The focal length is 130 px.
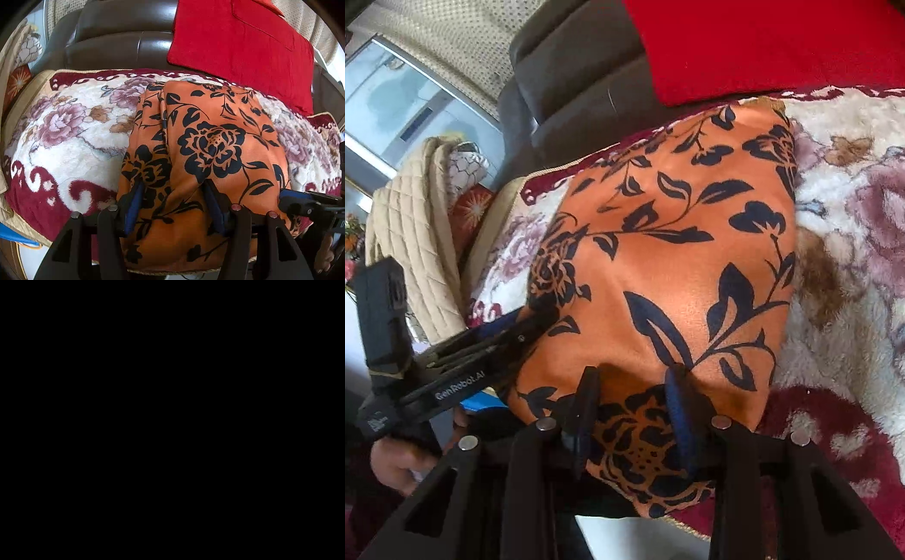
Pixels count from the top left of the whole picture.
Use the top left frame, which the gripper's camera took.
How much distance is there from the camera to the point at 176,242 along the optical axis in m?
0.081

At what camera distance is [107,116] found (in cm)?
21.0

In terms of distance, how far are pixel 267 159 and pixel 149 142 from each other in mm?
136

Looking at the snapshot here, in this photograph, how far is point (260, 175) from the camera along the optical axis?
0.359 feet

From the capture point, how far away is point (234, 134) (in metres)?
0.131

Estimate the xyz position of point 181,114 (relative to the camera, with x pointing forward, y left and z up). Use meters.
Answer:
(0.148, -0.010, 0.040)

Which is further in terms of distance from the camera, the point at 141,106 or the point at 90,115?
the point at 90,115

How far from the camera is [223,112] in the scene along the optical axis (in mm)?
164

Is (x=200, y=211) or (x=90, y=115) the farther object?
(x=90, y=115)

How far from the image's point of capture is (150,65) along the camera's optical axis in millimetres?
370

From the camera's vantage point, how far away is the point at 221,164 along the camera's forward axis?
0.117 metres

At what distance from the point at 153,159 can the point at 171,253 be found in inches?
3.46

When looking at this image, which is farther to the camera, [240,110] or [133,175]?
[240,110]

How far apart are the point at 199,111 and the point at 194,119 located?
16 millimetres

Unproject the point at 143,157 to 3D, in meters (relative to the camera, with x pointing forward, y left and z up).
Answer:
(0.133, 0.030, -0.009)

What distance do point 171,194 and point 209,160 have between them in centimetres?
4.5

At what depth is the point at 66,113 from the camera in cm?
21.1
